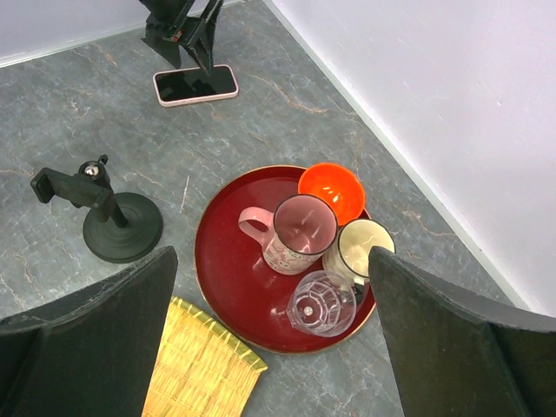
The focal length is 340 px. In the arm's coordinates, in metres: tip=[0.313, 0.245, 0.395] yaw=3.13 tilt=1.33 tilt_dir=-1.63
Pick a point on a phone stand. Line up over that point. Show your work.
Phone stand: pixel (122, 225)
Spot straight below the gripper: (224, 337)
Gap right in the image ≈ -0.158 m
Gap up in the image ≈ 0.153 m
Image right, in the arm's axes = (cos(yaw), sin(yaw)) = (cos(3.13), sin(3.13)) = (-1.000, 0.012)
Image up, in the arm's axes = (-sin(yaw), cos(yaw)) = (-0.012, -1.000)
Move = gap right × image right + gap up × image up = -0.158 × (-1.000, 0.012) + 0.153 × (-0.012, -1.000) = (0.156, -0.155) m
Goal = tip + move = (0.313, 0.245) + (0.156, -0.155) = (0.469, 0.090) m
Distance to move = √(0.156² + (-0.155)²) = 0.220 m
Lined up before moving (within 0.02 m)? 0.220 ≥ 0.02, so no
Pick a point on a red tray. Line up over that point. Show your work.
Red tray: pixel (248, 295)
Spot straight below the gripper: (224, 337)
Gap right in the image ≈ 0.033 m
Gap up in the image ≈ 0.062 m
Image right, in the arm's axes = (cos(yaw), sin(yaw)) = (cos(3.13), sin(3.13)) = (-1.000, 0.012)
Image up, in the arm's axes = (-sin(yaw), cos(yaw)) = (-0.012, -1.000)
Move = gap right × image right + gap up × image up = 0.033 × (-1.000, 0.012) + 0.062 × (-0.012, -1.000) = (-0.034, -0.062) m
Goal = tip + move = (0.313, 0.245) + (-0.034, -0.062) = (0.279, 0.183) m
Distance to move = √((-0.034)² + (-0.062)²) = 0.071 m
Lined up before moving (within 0.02 m)? 0.071 ≥ 0.02, so no
